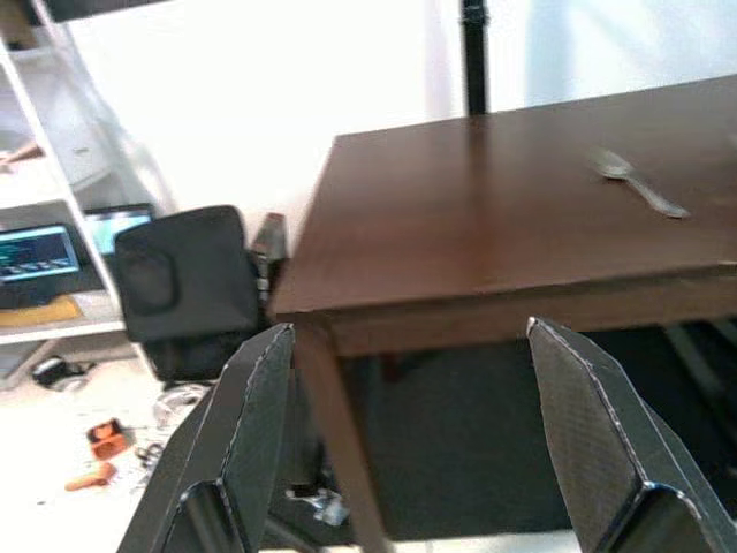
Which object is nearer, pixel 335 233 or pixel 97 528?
pixel 335 233

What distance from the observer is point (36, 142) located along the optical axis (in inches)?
44.81

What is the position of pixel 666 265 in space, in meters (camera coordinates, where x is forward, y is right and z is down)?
(0.399, 0.249, -0.006)

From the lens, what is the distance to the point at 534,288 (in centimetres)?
40.6

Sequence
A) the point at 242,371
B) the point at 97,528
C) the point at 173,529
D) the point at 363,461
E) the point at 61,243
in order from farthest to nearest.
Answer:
the point at 61,243
the point at 97,528
the point at 363,461
the point at 242,371
the point at 173,529

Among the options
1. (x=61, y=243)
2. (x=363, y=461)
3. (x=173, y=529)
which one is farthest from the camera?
(x=61, y=243)

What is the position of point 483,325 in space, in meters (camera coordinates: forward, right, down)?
(0.428, 0.100, 0.047)

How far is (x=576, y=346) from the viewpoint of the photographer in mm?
90

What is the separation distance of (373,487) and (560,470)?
0.55 m

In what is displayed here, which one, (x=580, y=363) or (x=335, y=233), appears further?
(x=335, y=233)

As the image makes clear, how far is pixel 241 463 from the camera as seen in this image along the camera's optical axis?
0.07m

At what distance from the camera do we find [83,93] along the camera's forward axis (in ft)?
4.12

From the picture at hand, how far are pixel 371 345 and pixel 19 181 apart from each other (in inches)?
44.83

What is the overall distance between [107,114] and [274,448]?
146.6 cm

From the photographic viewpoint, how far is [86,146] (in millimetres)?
1247

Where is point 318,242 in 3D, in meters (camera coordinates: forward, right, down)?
(0.549, -0.064, -0.036)

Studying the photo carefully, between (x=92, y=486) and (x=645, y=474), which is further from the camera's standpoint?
(x=92, y=486)

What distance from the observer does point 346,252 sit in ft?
1.70

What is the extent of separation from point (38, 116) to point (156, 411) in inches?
30.32

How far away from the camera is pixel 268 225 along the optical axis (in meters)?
1.27

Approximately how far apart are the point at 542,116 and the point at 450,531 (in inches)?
30.67

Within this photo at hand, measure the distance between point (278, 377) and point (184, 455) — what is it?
2.6 centimetres

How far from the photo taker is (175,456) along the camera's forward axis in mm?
72
